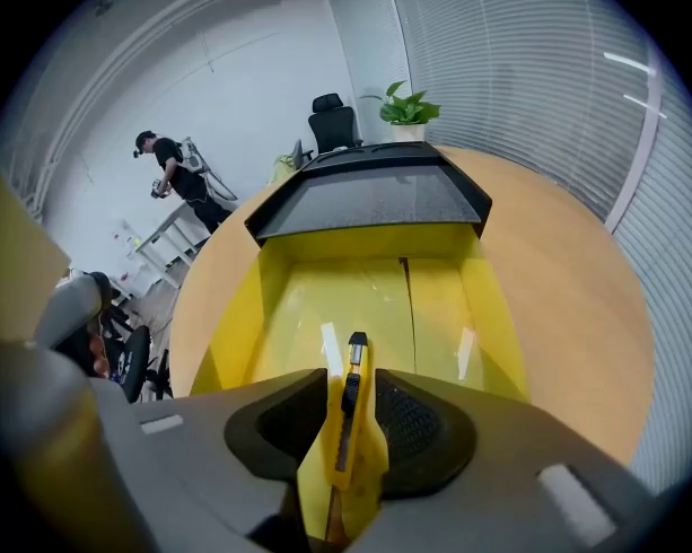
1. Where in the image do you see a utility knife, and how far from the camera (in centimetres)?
(348, 417), 9.4 cm
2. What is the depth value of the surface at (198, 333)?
17.4 cm from the camera.
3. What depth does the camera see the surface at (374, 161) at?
19.8 cm from the camera.
